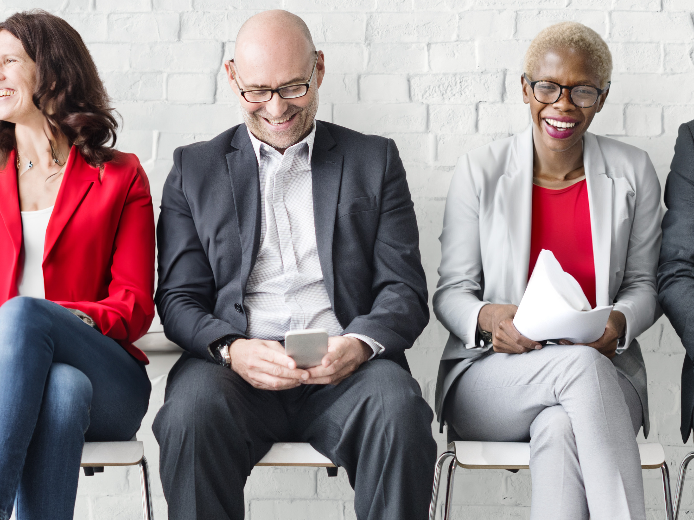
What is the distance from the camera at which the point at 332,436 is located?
2576 mm

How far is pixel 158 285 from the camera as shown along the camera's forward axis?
285 centimetres

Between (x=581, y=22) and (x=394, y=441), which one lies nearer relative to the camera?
(x=394, y=441)

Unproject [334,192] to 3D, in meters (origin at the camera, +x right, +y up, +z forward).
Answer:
(-0.03, 0.14, 2.82)

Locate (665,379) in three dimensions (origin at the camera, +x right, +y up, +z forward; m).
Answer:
(0.80, -0.31, 3.43)

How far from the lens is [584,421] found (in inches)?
99.5

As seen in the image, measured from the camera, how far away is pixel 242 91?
280 centimetres

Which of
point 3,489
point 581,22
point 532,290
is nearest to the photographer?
point 3,489

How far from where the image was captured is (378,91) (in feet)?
10.9

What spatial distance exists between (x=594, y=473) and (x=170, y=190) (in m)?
1.08

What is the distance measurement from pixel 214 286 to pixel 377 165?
1.44 feet

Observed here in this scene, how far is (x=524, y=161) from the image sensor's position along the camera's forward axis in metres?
2.97

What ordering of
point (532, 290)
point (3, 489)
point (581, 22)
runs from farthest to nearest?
point (581, 22)
point (532, 290)
point (3, 489)

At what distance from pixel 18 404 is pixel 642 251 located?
145 centimetres

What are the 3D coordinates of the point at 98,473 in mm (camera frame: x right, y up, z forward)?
(-625, -540, 3213)

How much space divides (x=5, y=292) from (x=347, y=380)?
73 centimetres

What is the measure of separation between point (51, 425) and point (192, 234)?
649 mm

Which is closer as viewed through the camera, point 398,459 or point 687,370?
point 398,459

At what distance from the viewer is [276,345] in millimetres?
2591

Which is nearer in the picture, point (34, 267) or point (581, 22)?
point (34, 267)

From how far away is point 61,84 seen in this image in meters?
2.78

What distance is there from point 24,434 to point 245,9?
1.42m

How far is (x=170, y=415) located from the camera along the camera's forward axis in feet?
8.22
